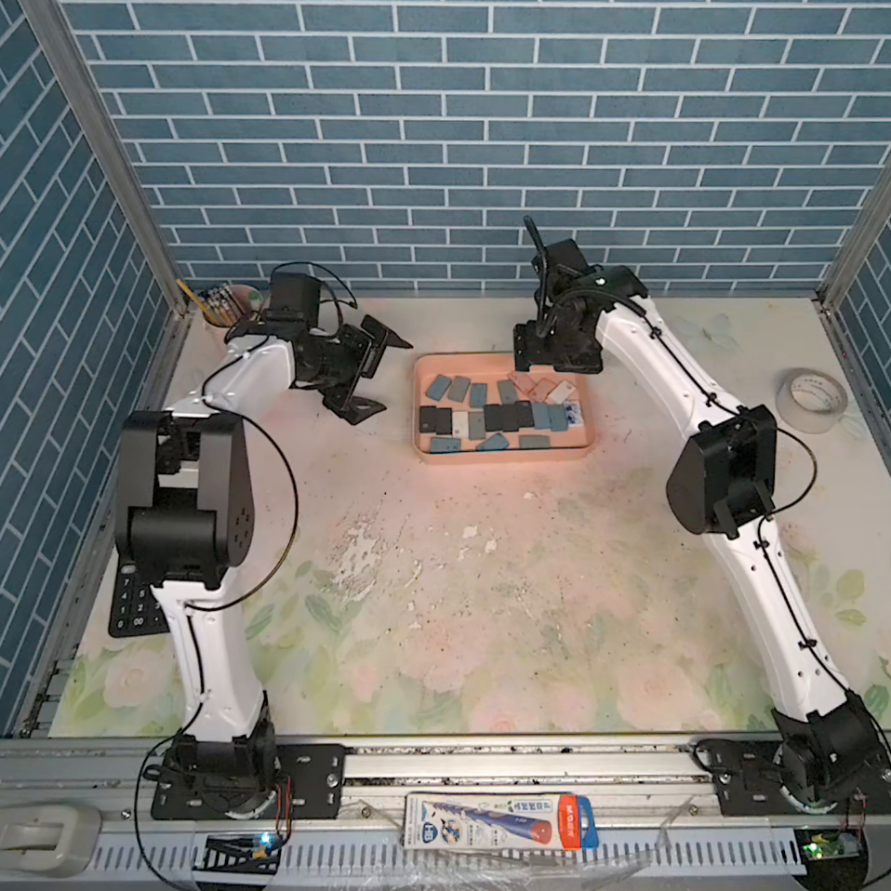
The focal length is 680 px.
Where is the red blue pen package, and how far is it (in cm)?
(431, 819), 71.9 cm
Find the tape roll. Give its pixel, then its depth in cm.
(810, 400), 110.0 cm
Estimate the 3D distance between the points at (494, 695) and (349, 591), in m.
0.225
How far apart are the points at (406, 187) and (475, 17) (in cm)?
29.3
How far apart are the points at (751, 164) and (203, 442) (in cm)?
90.2
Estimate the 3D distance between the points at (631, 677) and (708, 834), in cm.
16.7
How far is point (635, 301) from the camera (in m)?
0.750
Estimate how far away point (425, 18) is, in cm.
89.4
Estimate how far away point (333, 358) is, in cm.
85.8
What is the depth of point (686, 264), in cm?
122.4
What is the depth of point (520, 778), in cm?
76.4
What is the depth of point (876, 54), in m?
0.938
